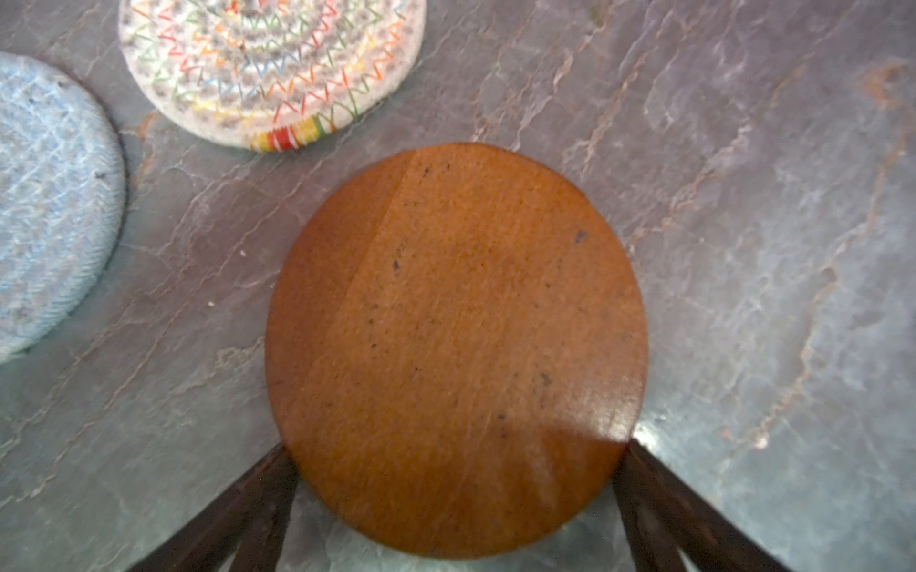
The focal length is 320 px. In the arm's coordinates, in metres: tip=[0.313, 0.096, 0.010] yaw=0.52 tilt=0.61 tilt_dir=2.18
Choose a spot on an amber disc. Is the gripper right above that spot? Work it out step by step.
Amber disc: pixel (459, 348)
Where the gripper would land: (448, 461)
Error right in the image ≈ 0.004 m
Error up in the image ≈ 0.031 m
Image right, in the arm's axes = (cos(yaw), sin(yaw)) = (cos(0.52), sin(0.52)) = (0.868, 0.497)
Image up, in the arm's axes = (-sin(yaw), cos(yaw)) = (-0.497, 0.868)
Move = error right * image right + error up * image up = 0.004 * (0.868, 0.497) + 0.031 * (-0.497, 0.868) = (-0.012, 0.029) m
Target = tip + move = (0.313, 0.096) + (-0.012, 0.029) = (0.301, 0.125) m
Distance to move = sqrt((-0.012)^2 + 0.029^2) = 0.031 m
Lined up (within 0.02 m)? 0.031 >= 0.02, so no
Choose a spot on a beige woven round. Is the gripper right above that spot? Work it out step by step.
Beige woven round: pixel (262, 74)
Where the gripper would land: (448, 461)
Error right in the image ≈ -0.064 m
Error up in the image ≈ 0.117 m
Image right, in the arm's axes = (cos(yaw), sin(yaw)) = (cos(0.52), sin(0.52)) = (0.868, 0.497)
Image up, in the arm's axes = (-sin(yaw), cos(yaw)) = (-0.497, 0.868)
Move = error right * image right + error up * image up = -0.064 * (0.868, 0.497) + 0.117 * (-0.497, 0.868) = (-0.114, 0.070) m
Target = tip + move = (0.313, 0.096) + (-0.114, 0.070) = (0.199, 0.166) m
Distance to move = sqrt((-0.114)^2 + 0.070^2) = 0.134 m
Lined up (within 0.02 m)? 0.134 >= 0.02, so no
